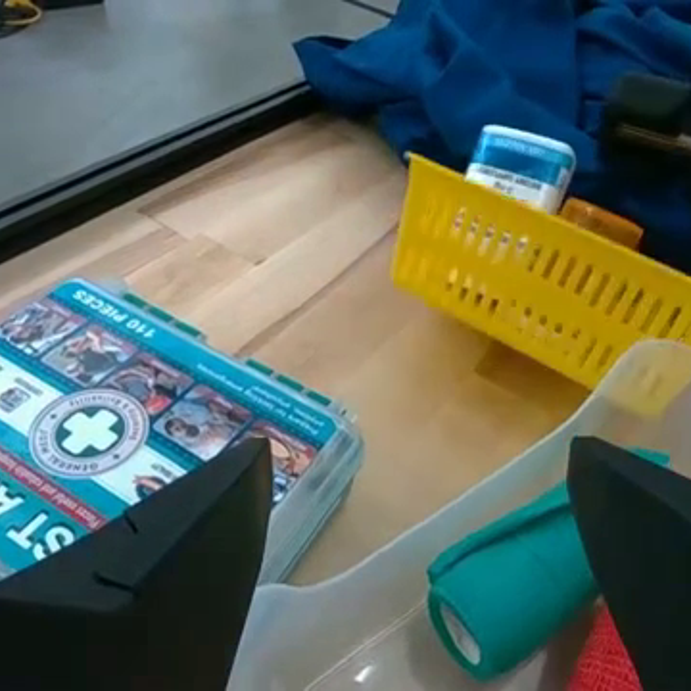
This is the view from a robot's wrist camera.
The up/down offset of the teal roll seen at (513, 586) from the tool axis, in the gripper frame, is 0.08 meters down.
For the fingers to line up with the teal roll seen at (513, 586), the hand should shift 0.04 meters right.
